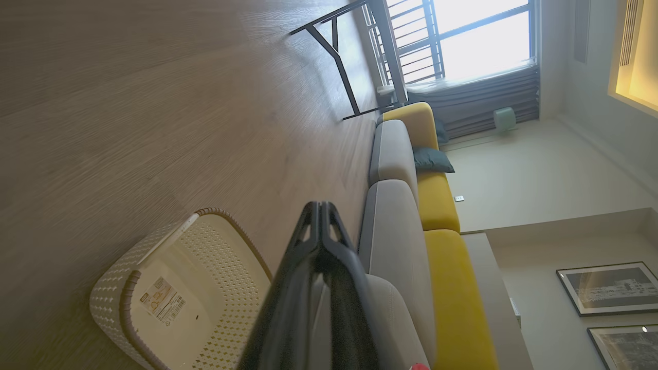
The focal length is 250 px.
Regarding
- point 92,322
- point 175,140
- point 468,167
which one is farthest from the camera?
point 468,167

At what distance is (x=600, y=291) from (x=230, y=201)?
2.596 meters

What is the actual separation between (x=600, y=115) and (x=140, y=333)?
3.809 metres

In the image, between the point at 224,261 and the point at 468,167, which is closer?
the point at 224,261

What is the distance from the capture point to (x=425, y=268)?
57.97 inches

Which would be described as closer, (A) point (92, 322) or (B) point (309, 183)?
(A) point (92, 322)

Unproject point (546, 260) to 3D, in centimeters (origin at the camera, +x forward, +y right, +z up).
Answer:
(204.2, 185.8, -70.9)

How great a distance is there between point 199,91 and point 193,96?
0.031 meters

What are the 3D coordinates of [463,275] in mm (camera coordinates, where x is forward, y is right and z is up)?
(1652, 917, -660)

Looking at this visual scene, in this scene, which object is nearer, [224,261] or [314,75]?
[224,261]

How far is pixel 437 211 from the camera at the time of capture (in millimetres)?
2170

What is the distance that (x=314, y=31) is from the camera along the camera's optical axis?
4.234ft

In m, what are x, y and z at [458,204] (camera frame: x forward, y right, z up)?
(2.585, 1.366, -0.289)

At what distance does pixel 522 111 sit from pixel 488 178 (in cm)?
128.2

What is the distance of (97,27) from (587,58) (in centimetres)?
385.4

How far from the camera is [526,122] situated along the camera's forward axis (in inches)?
129.75

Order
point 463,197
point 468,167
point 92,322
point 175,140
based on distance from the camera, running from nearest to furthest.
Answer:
point 92,322, point 175,140, point 463,197, point 468,167

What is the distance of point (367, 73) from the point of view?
3.100 m

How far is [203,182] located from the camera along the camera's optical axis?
61.2 centimetres

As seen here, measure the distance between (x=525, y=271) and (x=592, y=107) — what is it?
1977 mm

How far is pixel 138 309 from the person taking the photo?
41.9cm

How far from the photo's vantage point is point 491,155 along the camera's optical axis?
3.038 metres

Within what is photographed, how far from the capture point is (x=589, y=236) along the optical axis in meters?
2.028
